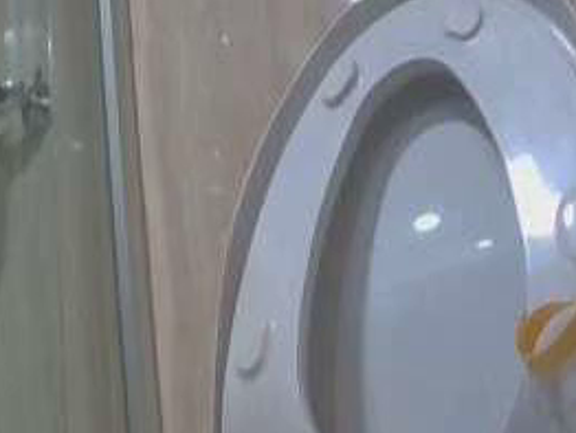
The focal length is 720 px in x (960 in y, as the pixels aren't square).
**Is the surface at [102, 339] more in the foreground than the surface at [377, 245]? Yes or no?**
no

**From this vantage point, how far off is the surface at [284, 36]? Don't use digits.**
one hundred seven centimetres

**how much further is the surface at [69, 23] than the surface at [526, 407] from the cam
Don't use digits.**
eighty-three centimetres

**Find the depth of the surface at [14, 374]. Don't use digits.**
one hundred one centimetres

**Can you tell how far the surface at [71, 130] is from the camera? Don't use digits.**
one hundred twenty-one centimetres

